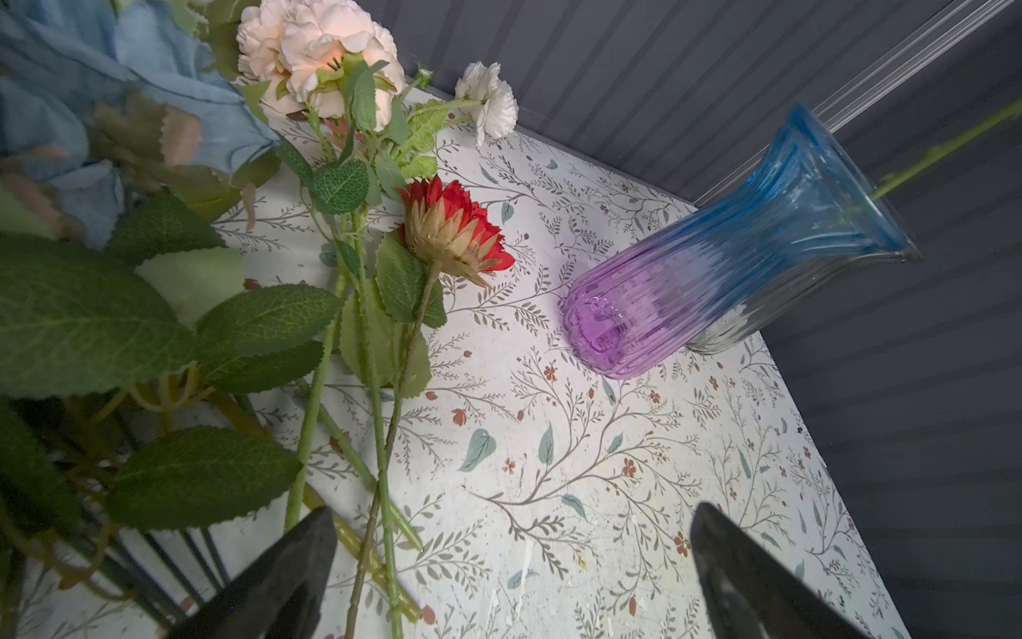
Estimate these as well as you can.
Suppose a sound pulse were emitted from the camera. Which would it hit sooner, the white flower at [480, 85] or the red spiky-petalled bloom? the red spiky-petalled bloom
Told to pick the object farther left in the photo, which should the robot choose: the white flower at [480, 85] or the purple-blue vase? the white flower
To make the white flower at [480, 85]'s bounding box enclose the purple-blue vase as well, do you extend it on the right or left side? right
